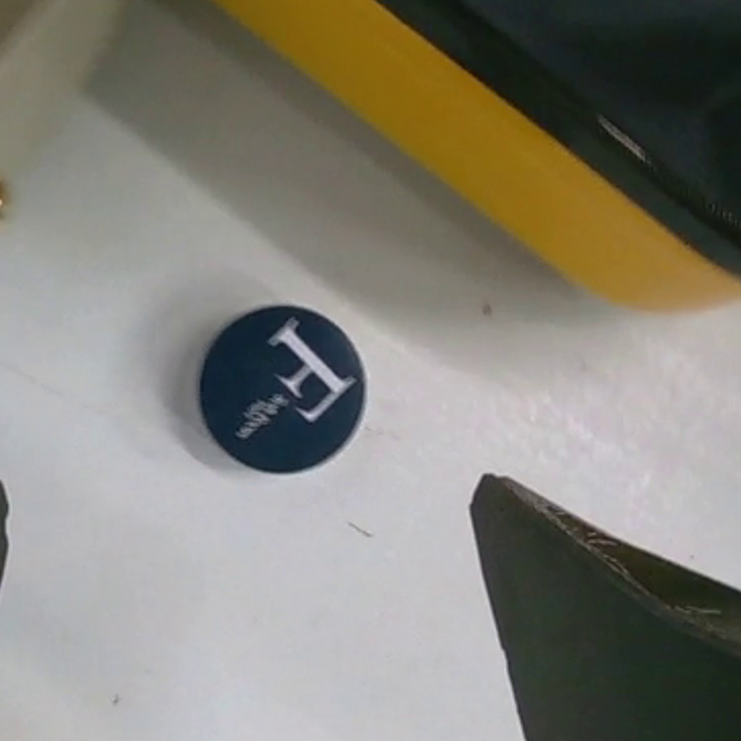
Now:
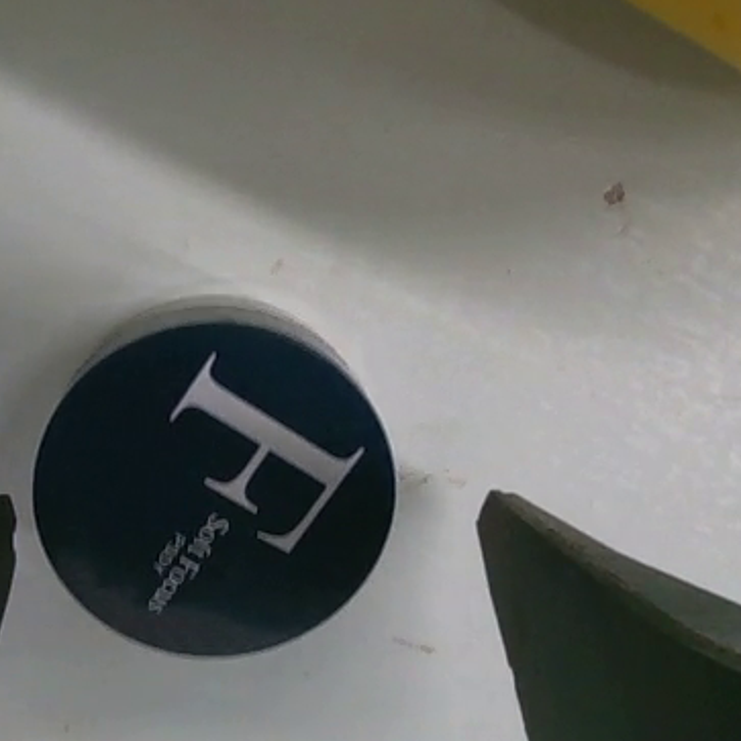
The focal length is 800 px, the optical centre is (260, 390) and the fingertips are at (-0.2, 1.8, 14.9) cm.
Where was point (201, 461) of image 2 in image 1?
[279, 366]
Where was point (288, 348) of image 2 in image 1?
[328, 325]
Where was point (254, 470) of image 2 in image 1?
[303, 378]
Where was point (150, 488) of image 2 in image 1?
[254, 375]
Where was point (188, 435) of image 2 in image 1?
[276, 353]
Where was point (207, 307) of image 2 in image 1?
[293, 306]
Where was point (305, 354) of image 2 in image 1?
[335, 329]
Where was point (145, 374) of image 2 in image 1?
[264, 322]
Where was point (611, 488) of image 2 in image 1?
[475, 459]
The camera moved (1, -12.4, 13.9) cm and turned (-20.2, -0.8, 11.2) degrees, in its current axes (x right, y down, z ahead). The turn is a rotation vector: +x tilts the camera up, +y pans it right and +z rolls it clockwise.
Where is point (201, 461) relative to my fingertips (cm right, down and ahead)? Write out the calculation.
Match in image 1: (279, 366)
Lens distortion: small
Without the rotation = (279, 366) rotated by (20.2, 0.8, -11.2) degrees = (258, 65)
Parallax in y = 65 − 461 = -396 px
Pixels from centre = 65 − 390 = -325 px
Depth = (focal length × move down − pixels from centre × move ahead) / parallax = (800 × (-12.4) − (-325) × 13.9) / (-396) = (-9920 − (-4517.5)) / (-396) = -5402.5 / (-396) = 13.6 cm
Right of the camera = (x − centre x) × depth / focal length = (201 − 260) × 13.6 / 800 = -1.0 cm
Down from the camera = (y − centre y) × depth / focal length = (461 − 390) × 13.6 / 800 = 1.2 cm
Offset = (right, down, depth) − fingertips = (-1.0, 1.2, 13.6) − (-0.2, 1.8, 14.9) = (-0.8, -0.6, -1.3) cm
Between the fingers? maybe
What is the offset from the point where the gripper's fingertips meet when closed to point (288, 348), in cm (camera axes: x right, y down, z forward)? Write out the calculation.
Match in image 1: (328, 325)
Lens distortion: small
Without the rotation = (328, 325) rotated by (20.2, 0.8, -11.2) degrees = (302, 6)
Parallax in y = 6 − 348 = -342 px
Pixels from centre = 6 − 390 = -384 px
Depth = (focal length × move down − pixels from centre × move ahead) / parallax = (800 × (-12.4) − (-384) × 13.9) / (-342) = (-9920 − (-5337.6)) / (-342) = -4582.4 / (-342) = 13.4 cm
Right of the camera = (x − centre x) × depth / focal length = (288 − 260) × 13.4 / 800 = 0.5 cm
Down from the camera = (y − centre y) × depth / focal length = (348 − 390) × 13.4 / 800 = -0.7 cm
Offset = (right, down, depth) − fingertips = (0.5, -0.7, 13.4) − (-0.2, 1.8, 14.9) = (0.7, -2.5, -1.5) cm
Between the fingers? no
